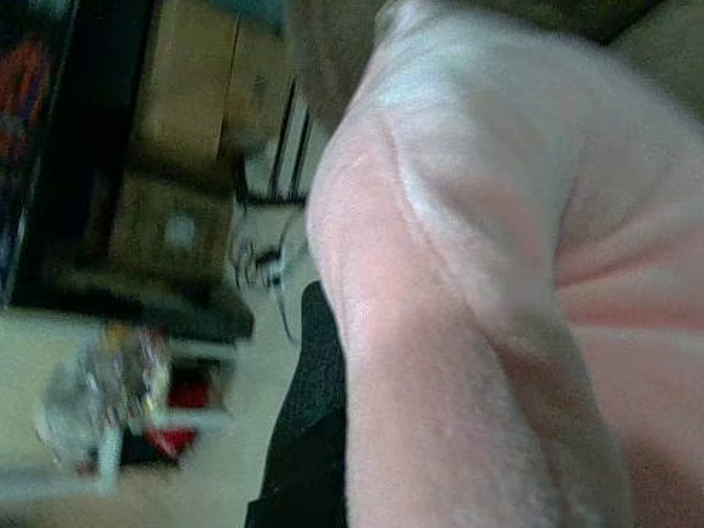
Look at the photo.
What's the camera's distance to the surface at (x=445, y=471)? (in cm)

7 cm from the camera.

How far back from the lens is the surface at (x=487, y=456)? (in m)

Maybe 0.07 m.

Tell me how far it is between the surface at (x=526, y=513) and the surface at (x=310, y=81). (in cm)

That's roughly 54 cm.

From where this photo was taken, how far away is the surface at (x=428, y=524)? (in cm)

The surface at (x=428, y=524) sits about 7 cm away.

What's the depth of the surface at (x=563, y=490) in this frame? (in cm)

I'd say 7 cm.

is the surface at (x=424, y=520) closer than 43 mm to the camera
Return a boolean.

False

